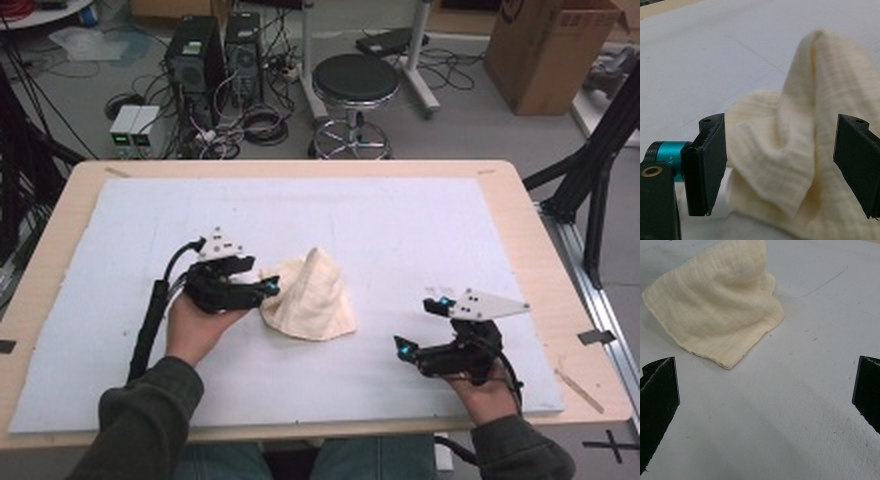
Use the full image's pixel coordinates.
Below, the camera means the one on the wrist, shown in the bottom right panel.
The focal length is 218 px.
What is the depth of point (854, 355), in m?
0.201
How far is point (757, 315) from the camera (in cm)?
22.9
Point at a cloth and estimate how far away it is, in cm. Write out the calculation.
Position in the image: (721, 310)
Endpoints: (692, 258), (759, 339)
Apparent size = sqrt((759 - 692)^2 + (339 - 258)^2) = 105 px
Physical size ≈ 10.3 cm
Distance = focal length * physical size / apparent size = 218 * 10.3 / 105 = 21.4 cm
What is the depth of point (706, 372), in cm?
19.8
